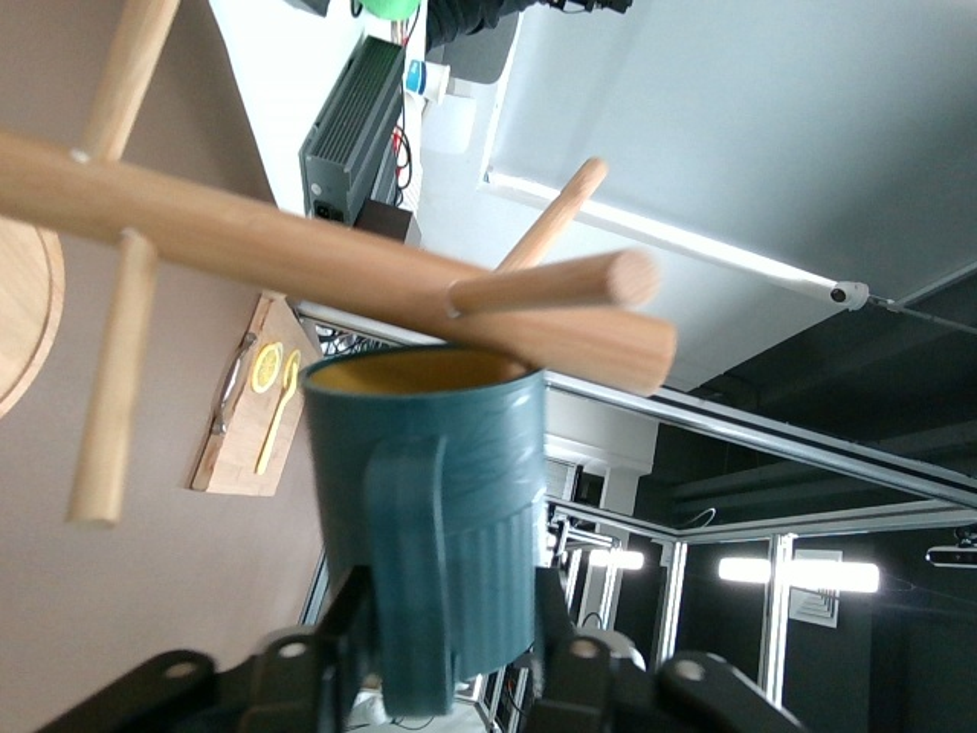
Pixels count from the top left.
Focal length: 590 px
Horizontally in the camera view, the space between the handle located at (402, 480) and the wooden stick located at (554, 220) lies on which side of the wooden stick located at (554, 220), left or right? Left
If this photo were mirrored left-to-right, would the handle located at (402, 480) then appear to the right of the wooden stick located at (554, 220)? Yes
